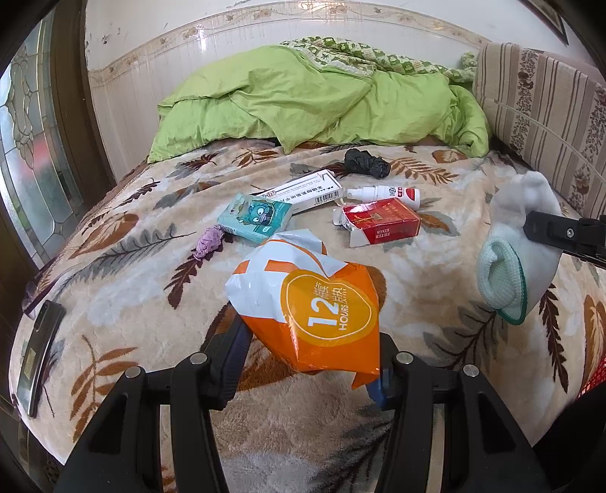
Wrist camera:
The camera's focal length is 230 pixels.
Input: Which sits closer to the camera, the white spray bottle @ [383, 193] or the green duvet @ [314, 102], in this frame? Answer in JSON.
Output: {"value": "white spray bottle"}
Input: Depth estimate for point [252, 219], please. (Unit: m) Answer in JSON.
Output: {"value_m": 0.251}
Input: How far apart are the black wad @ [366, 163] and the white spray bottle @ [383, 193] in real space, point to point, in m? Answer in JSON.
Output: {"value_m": 0.119}
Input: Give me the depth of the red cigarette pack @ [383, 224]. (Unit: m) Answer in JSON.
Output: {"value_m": 0.228}
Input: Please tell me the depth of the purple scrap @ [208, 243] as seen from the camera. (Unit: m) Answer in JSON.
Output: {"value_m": 0.228}
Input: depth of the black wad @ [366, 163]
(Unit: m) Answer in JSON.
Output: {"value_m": 0.368}
